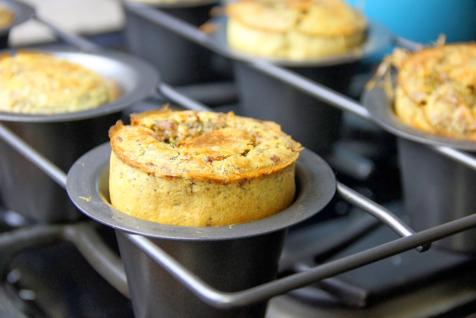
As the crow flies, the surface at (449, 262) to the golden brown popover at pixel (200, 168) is 6.5 inches.
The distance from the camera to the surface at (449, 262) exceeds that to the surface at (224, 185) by 4.2 inches.
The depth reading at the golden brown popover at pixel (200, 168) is 12.8 inches.
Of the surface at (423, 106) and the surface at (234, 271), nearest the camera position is the surface at (234, 271).
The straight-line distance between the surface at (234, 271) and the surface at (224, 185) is 1.4 inches.
